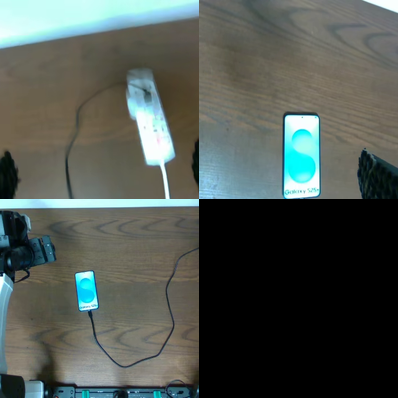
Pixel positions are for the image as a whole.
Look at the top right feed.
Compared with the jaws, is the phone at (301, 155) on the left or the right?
It's right for the phone at (301, 155).
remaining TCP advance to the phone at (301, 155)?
The phone at (301, 155) is 19.3 centimeters ahead.
